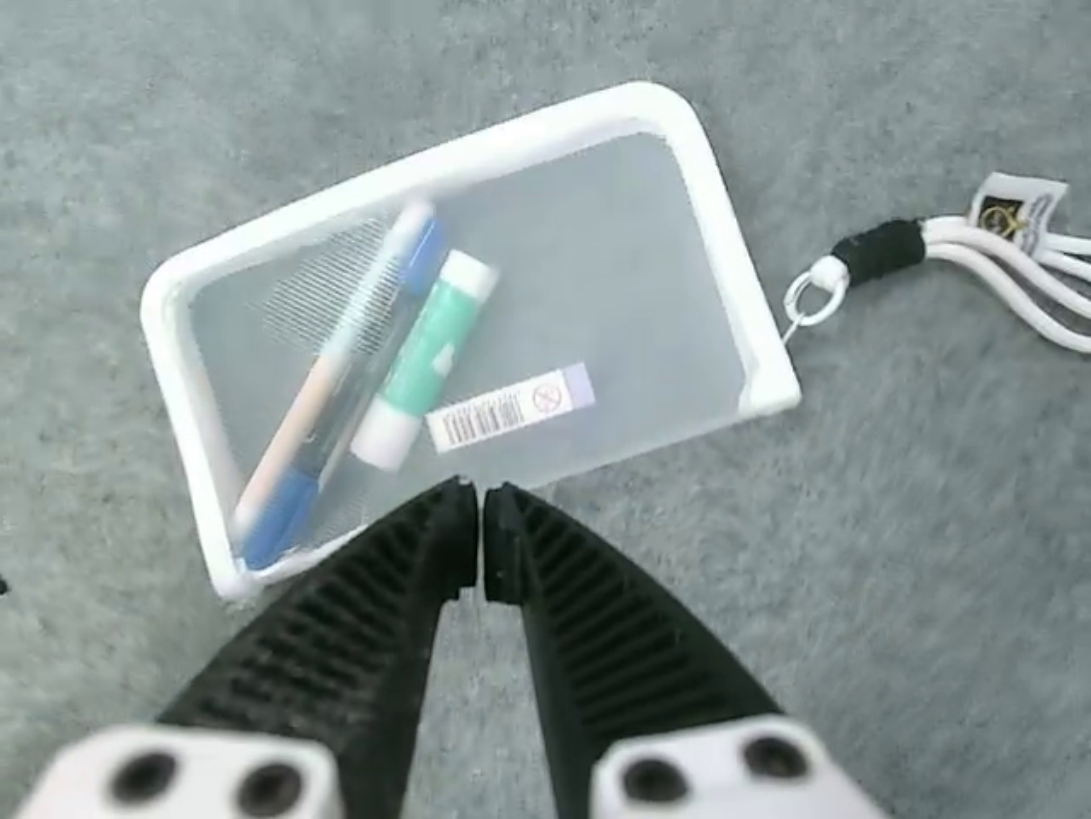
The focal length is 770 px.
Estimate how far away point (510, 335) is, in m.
0.282
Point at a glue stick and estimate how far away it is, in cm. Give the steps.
Position in the image: (411, 391)
Edge pixels: (372, 464), (478, 261)
Size in pixels = sqrt((478 - 372)^2 + (464 - 261)^2) = 229 px
Actual size: about 8.3 cm
Distance = focal length * actual size / size in pixels = 770 * 8.3 / 229 = 27.9 cm
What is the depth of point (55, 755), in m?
0.295
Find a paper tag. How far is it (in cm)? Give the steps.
Position in the image: (548, 396)
Edge pixels: (431, 435), (588, 383)
Size in pixels = sqrt((588 - 431)^2 + (435 - 383)^2) = 165 px
Actual size: about 6.1 cm
Distance = focal length * actual size / size in pixels = 770 * 6.1 / 165 = 28.5 cm
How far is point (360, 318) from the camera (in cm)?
28.4
